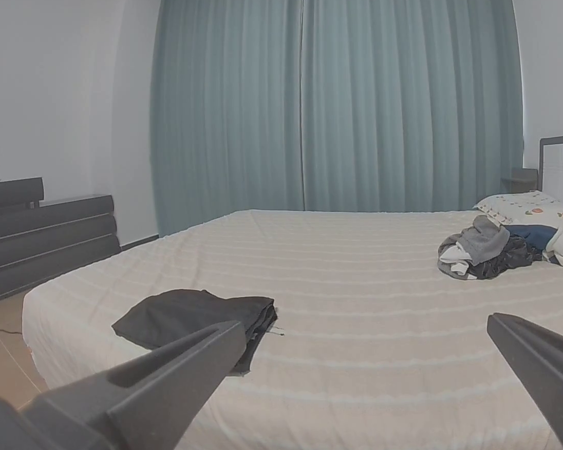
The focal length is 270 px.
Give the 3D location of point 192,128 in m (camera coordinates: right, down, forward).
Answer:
(-0.853, -0.854, 2.397)

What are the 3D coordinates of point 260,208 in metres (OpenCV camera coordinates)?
(-0.176, -0.139, 2.286)

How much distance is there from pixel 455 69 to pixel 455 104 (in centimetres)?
27.0

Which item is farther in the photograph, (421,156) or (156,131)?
(156,131)

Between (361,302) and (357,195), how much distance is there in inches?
56.89

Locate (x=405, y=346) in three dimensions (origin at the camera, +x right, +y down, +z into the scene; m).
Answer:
(0.205, 0.222, 0.419)

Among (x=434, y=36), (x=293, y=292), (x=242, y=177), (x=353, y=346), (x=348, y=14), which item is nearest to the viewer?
(x=353, y=346)

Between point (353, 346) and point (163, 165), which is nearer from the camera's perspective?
point (353, 346)

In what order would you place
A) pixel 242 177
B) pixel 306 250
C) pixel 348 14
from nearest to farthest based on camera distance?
pixel 306 250
pixel 348 14
pixel 242 177

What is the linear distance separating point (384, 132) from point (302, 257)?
129.9cm

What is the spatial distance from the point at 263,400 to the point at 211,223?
4.213 feet

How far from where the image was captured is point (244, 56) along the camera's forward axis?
2.042m

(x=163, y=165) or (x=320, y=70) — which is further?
(x=163, y=165)

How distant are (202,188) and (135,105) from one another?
1.061 meters

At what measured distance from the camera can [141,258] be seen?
3.248 ft

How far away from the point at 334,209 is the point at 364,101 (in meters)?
0.850

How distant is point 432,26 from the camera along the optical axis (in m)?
1.376

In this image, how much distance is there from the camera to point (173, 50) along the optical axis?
7.635ft

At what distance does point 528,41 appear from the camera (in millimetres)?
986

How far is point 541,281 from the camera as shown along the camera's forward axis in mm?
473

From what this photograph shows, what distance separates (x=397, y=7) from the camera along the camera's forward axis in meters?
1.448

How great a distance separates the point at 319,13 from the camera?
170.1 cm

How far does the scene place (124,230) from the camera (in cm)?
245.6
